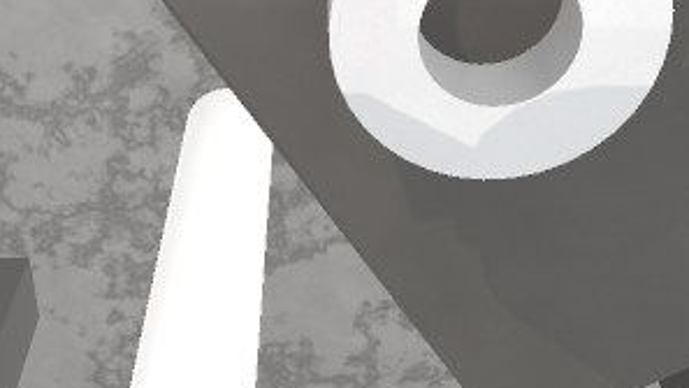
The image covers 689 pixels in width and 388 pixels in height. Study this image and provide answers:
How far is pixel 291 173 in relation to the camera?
1.171m

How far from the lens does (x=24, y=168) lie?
3.809ft

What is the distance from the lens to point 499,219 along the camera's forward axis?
0.847ft

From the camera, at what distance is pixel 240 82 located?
0.778 ft

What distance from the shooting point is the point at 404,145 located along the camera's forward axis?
22.5cm

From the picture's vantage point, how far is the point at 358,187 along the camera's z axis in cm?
25.3

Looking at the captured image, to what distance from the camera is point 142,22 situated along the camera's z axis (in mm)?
1072

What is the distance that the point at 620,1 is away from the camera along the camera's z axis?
0.208 meters
